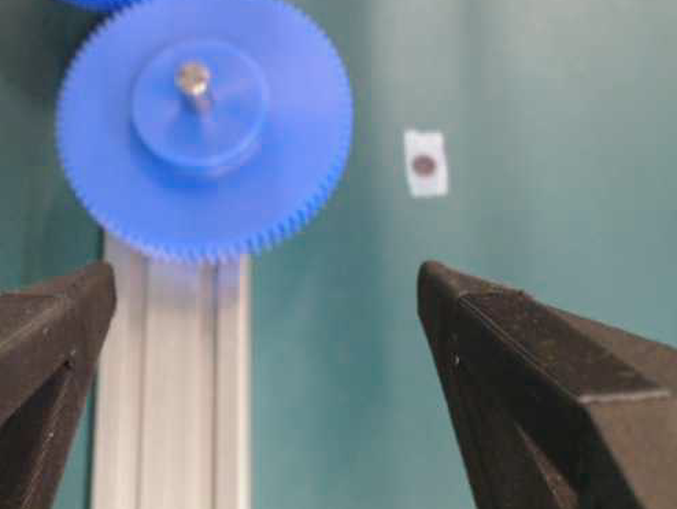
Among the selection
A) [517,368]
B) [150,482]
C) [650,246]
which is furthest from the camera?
[650,246]

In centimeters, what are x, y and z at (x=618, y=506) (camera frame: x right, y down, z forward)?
(2.9, 2.6, 9.3)

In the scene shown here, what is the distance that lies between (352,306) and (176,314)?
0.078m

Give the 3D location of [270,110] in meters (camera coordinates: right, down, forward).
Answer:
(-0.028, -0.059, 0.355)

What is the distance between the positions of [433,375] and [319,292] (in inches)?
2.41

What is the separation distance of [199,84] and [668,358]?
0.249m

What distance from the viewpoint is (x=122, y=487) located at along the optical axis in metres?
0.348

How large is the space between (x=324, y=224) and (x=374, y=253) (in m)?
0.027

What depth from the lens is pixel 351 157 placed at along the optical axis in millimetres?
413

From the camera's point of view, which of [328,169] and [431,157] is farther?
[431,157]

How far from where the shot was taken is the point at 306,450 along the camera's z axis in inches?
14.38

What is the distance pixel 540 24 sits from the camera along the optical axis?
1.440ft

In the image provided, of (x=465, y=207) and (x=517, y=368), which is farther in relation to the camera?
(x=465, y=207)

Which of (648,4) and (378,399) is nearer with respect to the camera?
(378,399)

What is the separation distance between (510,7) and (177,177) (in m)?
0.201

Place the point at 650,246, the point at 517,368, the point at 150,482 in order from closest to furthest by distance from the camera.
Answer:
the point at 517,368 < the point at 150,482 < the point at 650,246

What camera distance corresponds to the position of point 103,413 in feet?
1.175

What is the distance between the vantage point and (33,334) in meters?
0.118

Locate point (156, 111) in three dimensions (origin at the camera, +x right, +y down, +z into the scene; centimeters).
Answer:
(-7.3, -5.7, 34.5)

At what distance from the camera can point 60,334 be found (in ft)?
0.428

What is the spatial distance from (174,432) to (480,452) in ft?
0.785

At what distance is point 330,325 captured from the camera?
1.261 ft

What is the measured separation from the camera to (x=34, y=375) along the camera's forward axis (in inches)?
4.74
